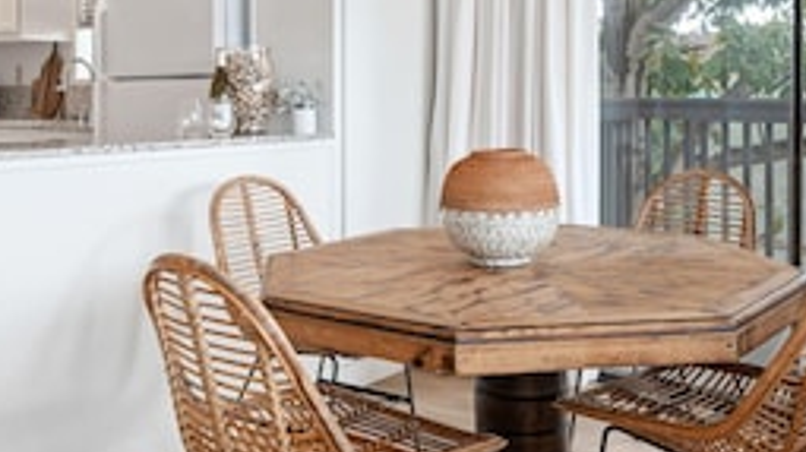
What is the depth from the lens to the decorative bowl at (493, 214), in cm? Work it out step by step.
Edge pixels: (439, 207), (562, 207)
Real size parallel to the image plane ≈ 26.8 cm
Size in pixels = 562 - 439 = 123 px
Focal length ≈ 990 px
Distance from the camera = focal length * real size / size in pixels = 990 * 26.8 / 123 = 215.7 cm
